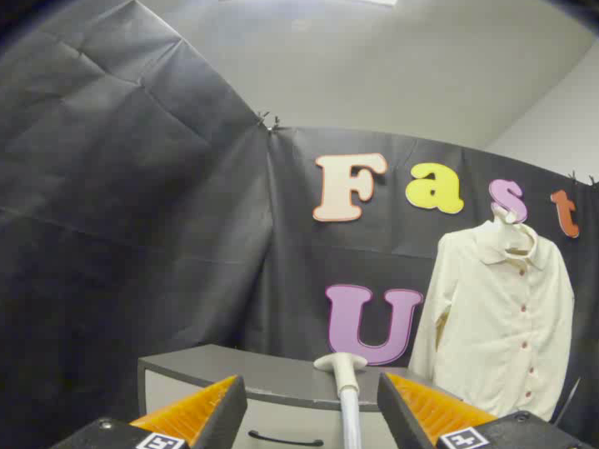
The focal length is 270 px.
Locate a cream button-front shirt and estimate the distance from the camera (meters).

499,319, 0.436 metres

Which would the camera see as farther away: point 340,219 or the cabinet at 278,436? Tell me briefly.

Farther: point 340,219

